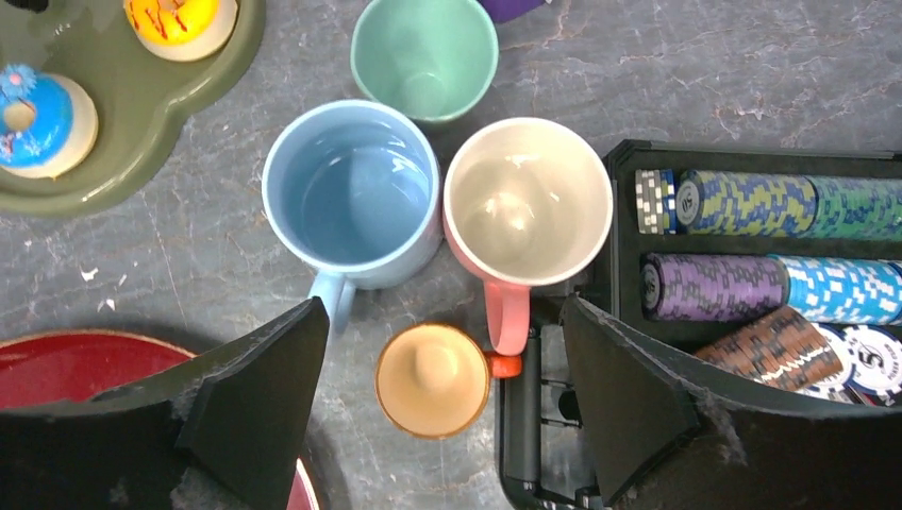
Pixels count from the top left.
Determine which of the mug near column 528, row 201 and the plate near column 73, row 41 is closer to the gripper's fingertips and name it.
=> The mug.
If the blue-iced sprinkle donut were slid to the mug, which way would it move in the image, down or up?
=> Down.
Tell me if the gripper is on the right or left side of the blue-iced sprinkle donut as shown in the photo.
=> Right.
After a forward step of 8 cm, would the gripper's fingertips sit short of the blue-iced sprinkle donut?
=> Yes.
